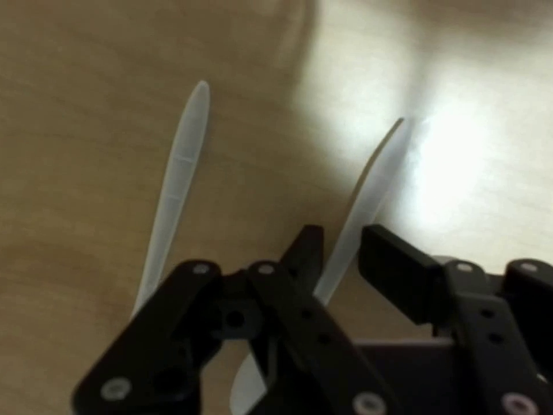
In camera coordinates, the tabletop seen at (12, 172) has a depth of 16cm.
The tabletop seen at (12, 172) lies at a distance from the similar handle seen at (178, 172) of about 6cm.
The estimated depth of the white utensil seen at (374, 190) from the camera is 17cm.
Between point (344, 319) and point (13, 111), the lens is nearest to point (344, 319).
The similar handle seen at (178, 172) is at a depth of 16cm.
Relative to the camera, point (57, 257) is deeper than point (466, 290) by 5cm.
